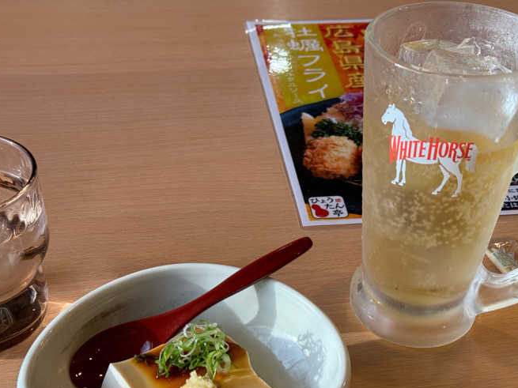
(1) distance camera the spoon handle seen at (236, 283)
Report lengths in meters. Return JSON.
Solution: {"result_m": 0.460}
(2) What distance separates the chopped green onion from the camera, in meters? Return JSON.
Solution: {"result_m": 0.436}
(3) Need depth of the red lacquer spoon seen at (166, 322) from the camera. Report lengths in meters. Return JSON.
Solution: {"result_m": 0.460}
